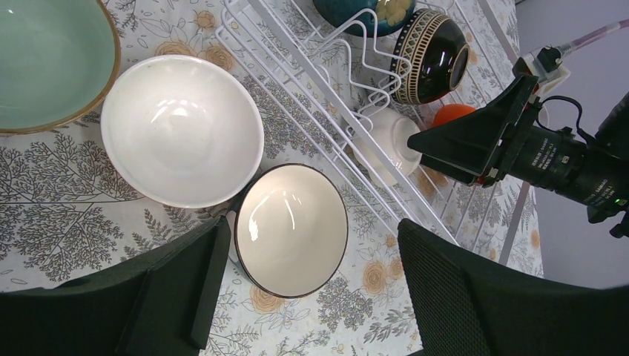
- Nearer to the end effector: the white bowl @ (x=182, y=131) or the black bowl @ (x=431, y=44)?
- Between the black bowl @ (x=431, y=44) and the white bowl @ (x=182, y=131), my fingertips are closest to the white bowl.
- Is the dish rack @ (x=260, y=31) left or right of the robot hand?
- With the gripper as reference, the dish rack @ (x=260, y=31) sits to the left.
- Determine whether the pale green bowl @ (x=59, y=42) is within 0.15 m of the end-effector fingertips.
- No
- How far past the fingertips, in the pointing direction, is the dish rack @ (x=260, y=31)?
- Moving straight along its axis, the tool tip reaches the level of the dish rack @ (x=260, y=31) after 0.265 m.
